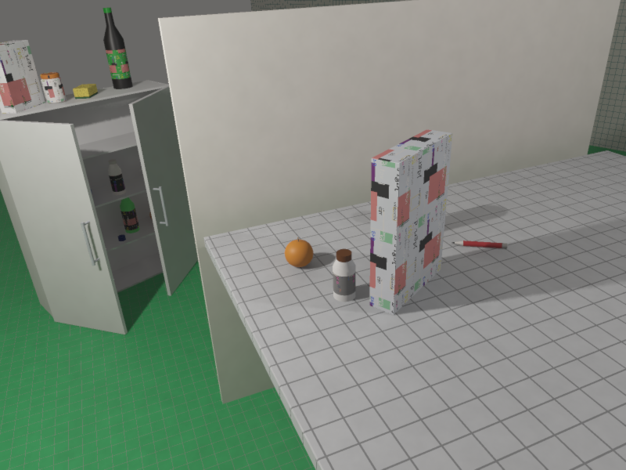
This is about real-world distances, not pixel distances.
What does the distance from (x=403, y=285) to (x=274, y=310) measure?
0.827ft

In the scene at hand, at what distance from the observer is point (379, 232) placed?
2.958ft

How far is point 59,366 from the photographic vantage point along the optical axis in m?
1.824

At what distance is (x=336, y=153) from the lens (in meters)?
1.419

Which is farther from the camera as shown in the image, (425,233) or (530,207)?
(530,207)

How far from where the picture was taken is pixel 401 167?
0.829m

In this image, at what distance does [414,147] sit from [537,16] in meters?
0.914

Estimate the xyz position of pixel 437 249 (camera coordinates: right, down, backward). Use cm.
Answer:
(25.7, 3.0, -105.0)

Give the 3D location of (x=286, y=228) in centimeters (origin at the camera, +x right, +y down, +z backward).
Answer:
(-6.7, -1.7, -130.2)

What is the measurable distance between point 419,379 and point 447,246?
45.3 cm

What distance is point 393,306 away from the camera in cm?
95.1

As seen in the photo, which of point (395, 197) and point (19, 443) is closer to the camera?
point (395, 197)

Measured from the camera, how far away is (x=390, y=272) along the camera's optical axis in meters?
0.922

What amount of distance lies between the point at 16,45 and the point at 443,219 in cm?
159.4

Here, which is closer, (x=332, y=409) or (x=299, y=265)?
(x=332, y=409)

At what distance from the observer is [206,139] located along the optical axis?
1.261 metres

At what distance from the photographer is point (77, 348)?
1.914 meters
